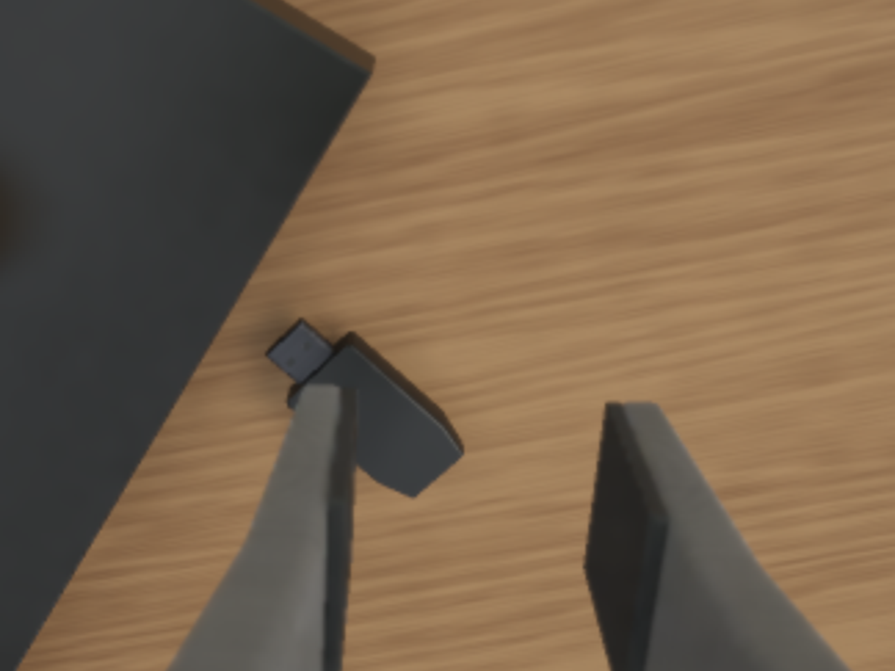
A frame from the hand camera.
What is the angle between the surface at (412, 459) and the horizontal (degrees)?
Around 4°.
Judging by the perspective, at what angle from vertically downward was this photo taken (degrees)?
Around 24°.
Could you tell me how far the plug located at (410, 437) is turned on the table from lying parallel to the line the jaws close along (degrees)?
Around 42°.
